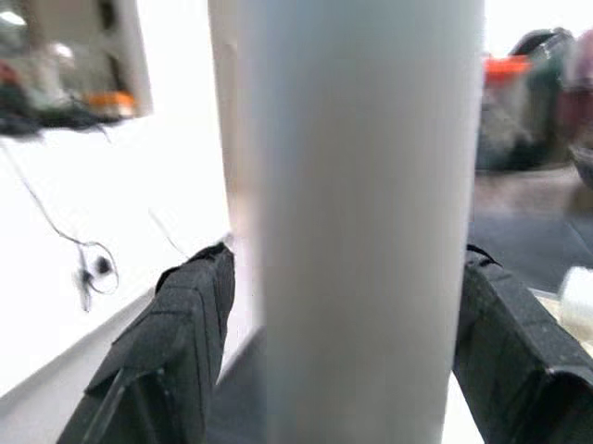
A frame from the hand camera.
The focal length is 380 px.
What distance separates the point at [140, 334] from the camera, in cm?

6.5 cm

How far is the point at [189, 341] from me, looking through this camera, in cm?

6.6 cm

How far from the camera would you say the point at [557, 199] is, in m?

0.848 m

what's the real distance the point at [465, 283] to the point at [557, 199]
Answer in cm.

95.9 cm

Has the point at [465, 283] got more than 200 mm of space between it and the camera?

No

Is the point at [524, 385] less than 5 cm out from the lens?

No

